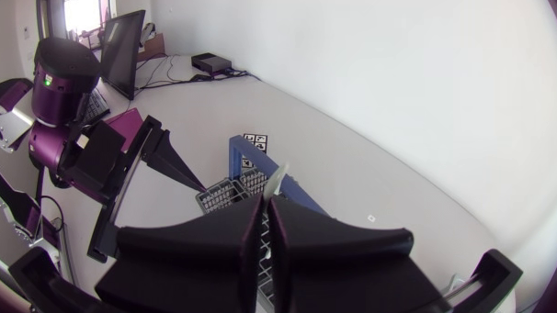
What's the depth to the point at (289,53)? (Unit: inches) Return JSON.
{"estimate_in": 28.7}
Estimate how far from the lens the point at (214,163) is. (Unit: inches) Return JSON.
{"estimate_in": 20.0}
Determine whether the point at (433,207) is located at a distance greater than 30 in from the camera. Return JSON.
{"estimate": false}
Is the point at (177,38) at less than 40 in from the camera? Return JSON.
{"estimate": false}
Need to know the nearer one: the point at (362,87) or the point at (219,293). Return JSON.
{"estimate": "point at (219,293)"}
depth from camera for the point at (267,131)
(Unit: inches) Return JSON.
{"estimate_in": 24.8}
